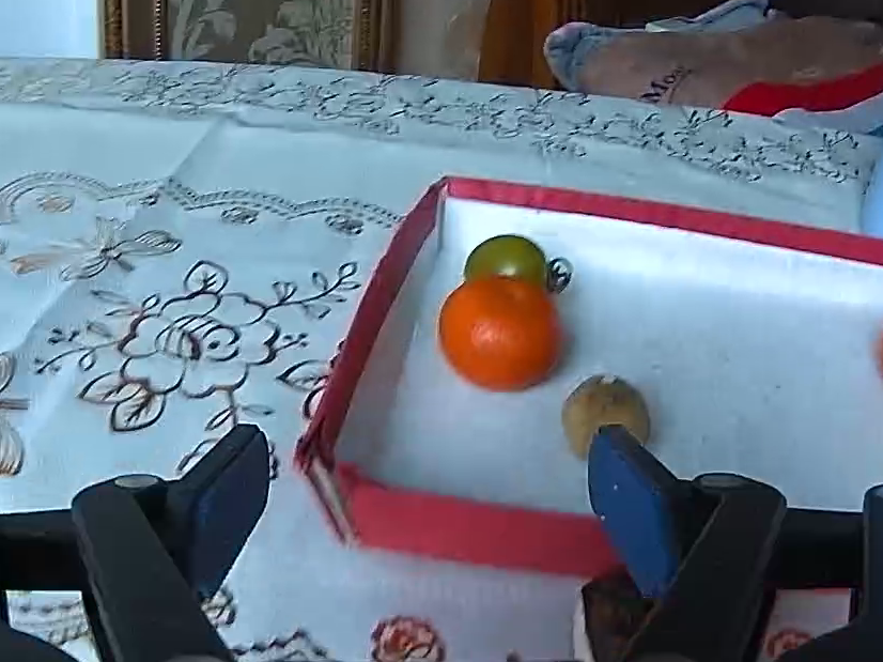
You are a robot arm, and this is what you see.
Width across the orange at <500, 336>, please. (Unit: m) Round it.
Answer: 0.04m
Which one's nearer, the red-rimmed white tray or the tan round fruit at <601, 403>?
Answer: The tan round fruit
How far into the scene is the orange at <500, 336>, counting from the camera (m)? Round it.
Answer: 0.26m
